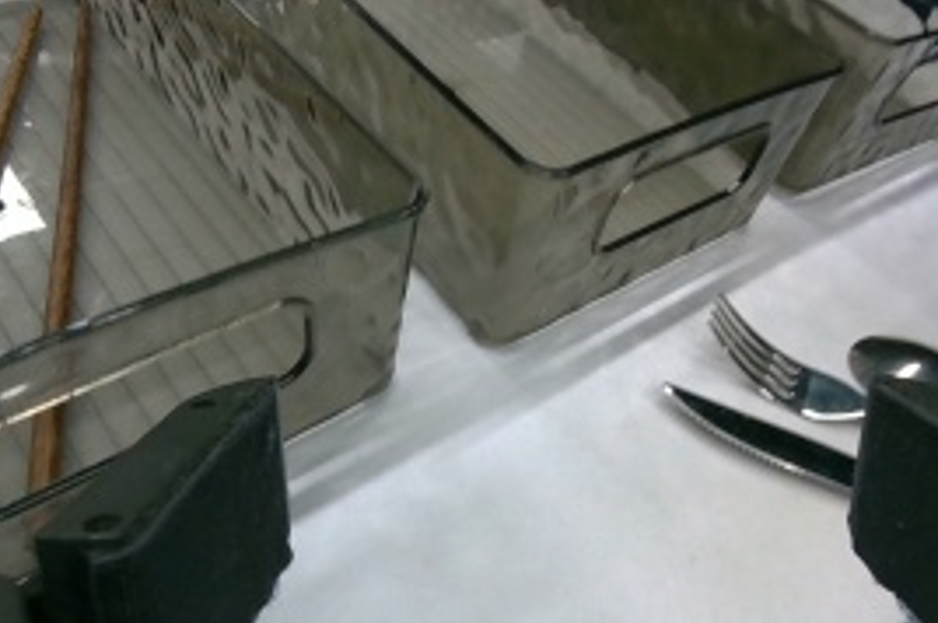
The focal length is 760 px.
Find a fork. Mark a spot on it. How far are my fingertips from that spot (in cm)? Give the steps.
Where the fingertips would meet: pixel (575, 415), depth ≈ 11.4 cm
Fork: pixel (796, 386), depth ≈ 27.3 cm
Ahead = object depth - fingertip depth = 27.3 - 11.4 = 15.9 cm
Right of the fingertips ≈ 9.3 cm
Down from the fingertips ≈ 0.0 cm
Distance = sqrt(ahead^2 + right^2 + down^2) = sqrt(15.9^2 + 9.3^2 + 0.0^2) = 18.4 cm
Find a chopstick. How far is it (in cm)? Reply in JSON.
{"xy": [43, 460], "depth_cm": 19.6}
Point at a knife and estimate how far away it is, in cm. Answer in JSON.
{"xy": [792, 453], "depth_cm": 25.1}
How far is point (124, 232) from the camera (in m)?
0.25
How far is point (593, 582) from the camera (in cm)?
21.4
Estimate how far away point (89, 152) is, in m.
0.27
